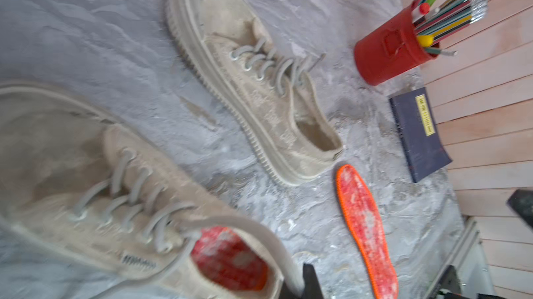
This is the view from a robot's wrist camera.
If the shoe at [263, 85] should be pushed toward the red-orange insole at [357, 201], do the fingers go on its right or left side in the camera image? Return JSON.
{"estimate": "left"}

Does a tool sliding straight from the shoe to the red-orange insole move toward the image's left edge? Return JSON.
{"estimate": "no"}

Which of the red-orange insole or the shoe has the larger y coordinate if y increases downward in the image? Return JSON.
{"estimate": "the red-orange insole"}

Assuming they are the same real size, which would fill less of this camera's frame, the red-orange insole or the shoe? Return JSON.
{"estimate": "the red-orange insole"}

